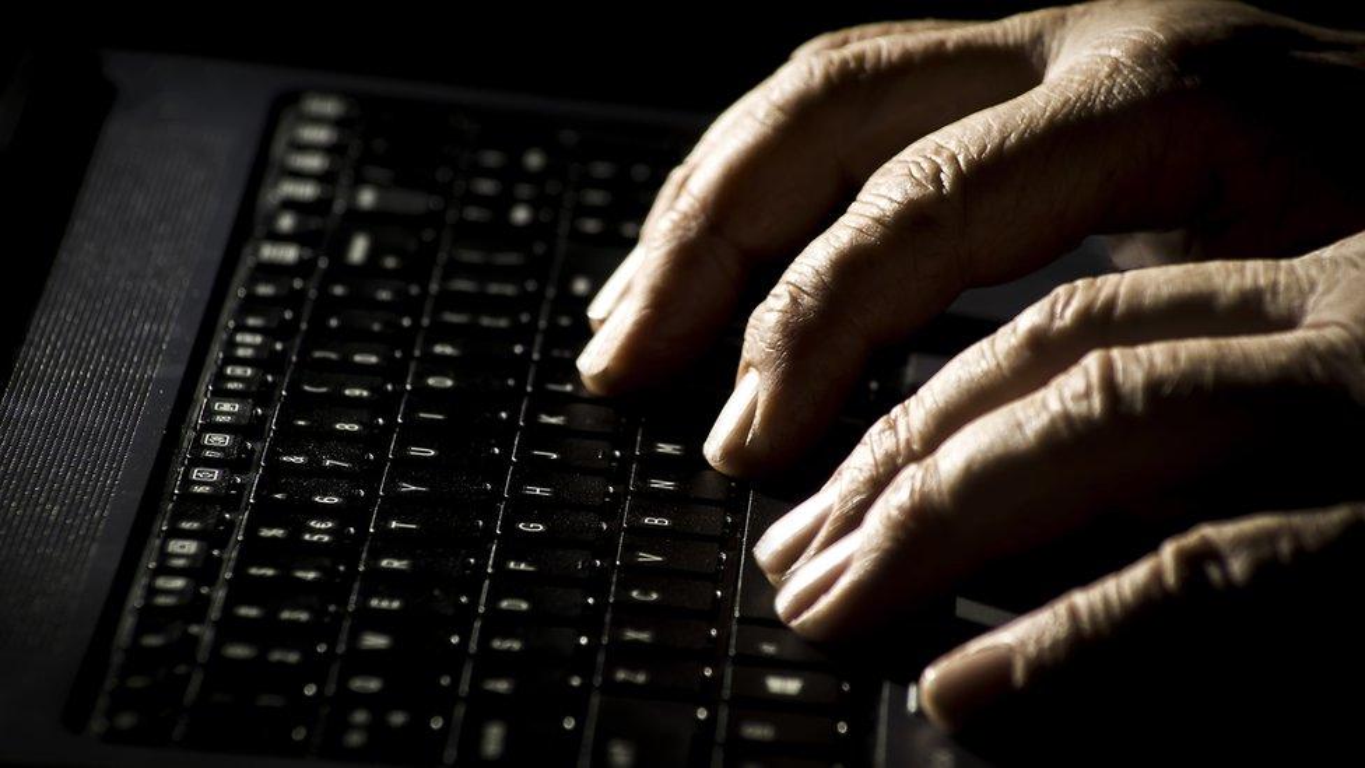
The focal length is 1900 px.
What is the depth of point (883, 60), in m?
0.730
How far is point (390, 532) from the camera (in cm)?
62.4
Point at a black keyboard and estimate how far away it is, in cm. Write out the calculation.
Pixel: (455, 479)
Opposite edges: (273, 129), (616, 765)
Size in the image = √((616 − 273)² + (765 − 129)²) = 723 px
Actual size ≈ 24.0 cm
Distance = focal length × actual size / size in the image = 1900 × 24.0 / 723 = 63.1 cm
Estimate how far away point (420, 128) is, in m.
0.766
